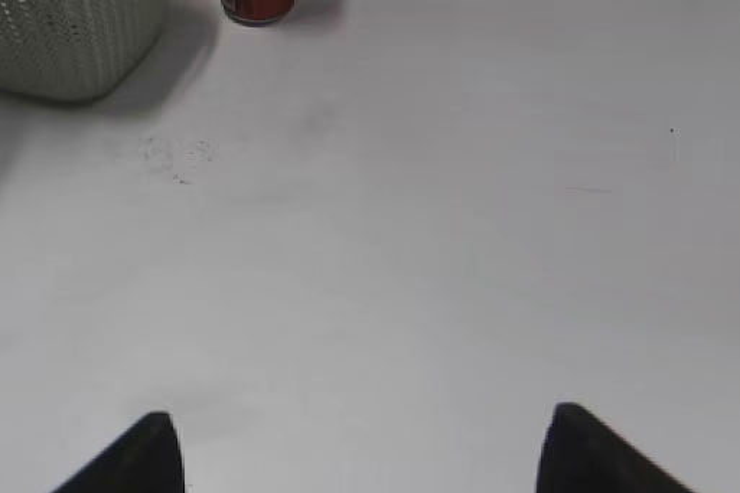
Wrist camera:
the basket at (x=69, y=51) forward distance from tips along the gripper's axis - 14 inches
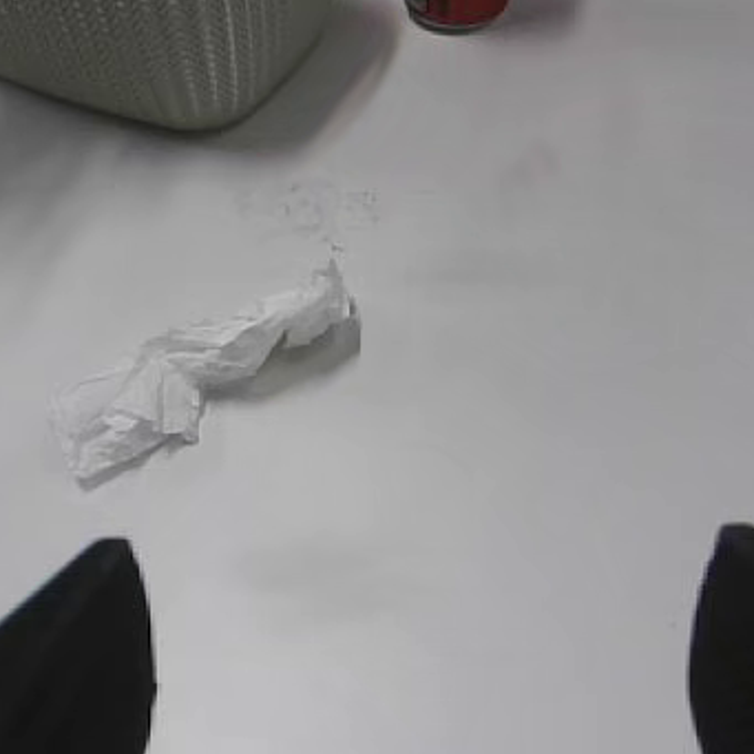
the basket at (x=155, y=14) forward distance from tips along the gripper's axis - 14 inches
